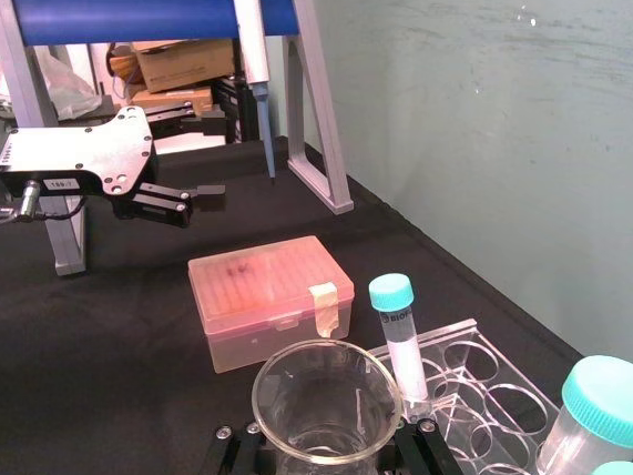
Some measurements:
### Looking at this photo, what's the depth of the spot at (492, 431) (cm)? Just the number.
24.4

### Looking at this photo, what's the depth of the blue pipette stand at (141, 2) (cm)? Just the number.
39.1

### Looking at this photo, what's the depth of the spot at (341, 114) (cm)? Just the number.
114.4

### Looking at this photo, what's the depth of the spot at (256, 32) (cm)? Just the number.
42.4

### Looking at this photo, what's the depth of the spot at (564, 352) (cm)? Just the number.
33.8

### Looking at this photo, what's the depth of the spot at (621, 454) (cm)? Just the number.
16.2

